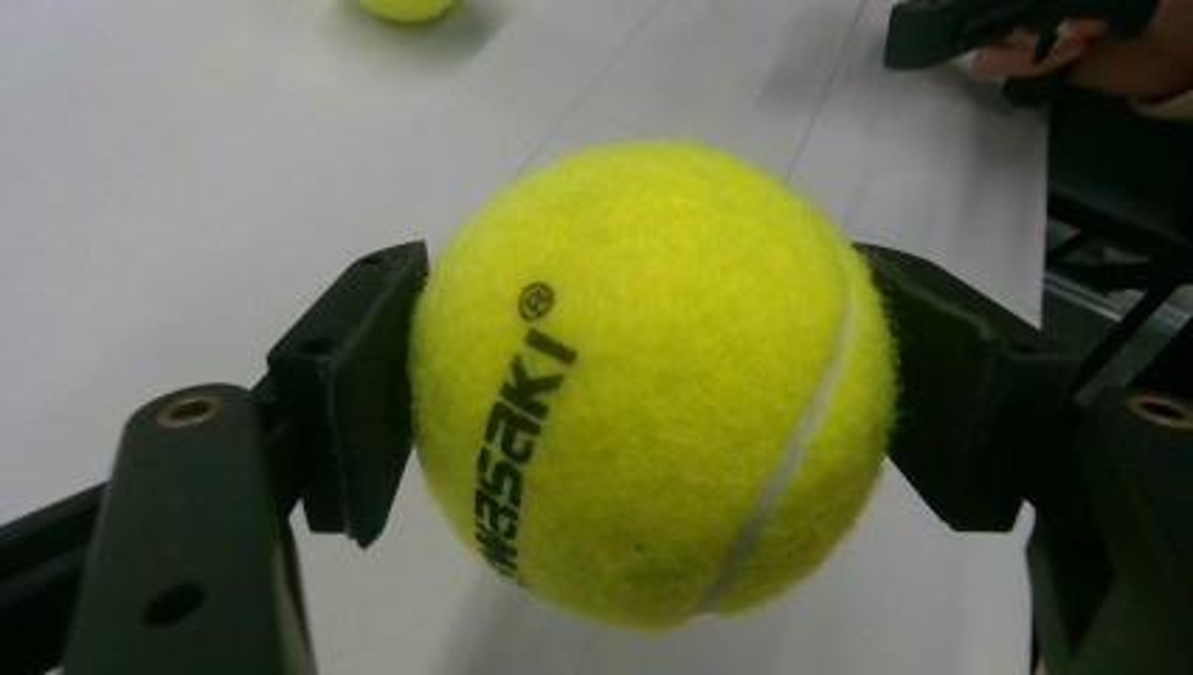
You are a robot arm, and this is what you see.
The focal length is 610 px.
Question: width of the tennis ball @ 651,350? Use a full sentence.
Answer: The breadth of the tennis ball @ 651,350 is about 6.4 centimetres.

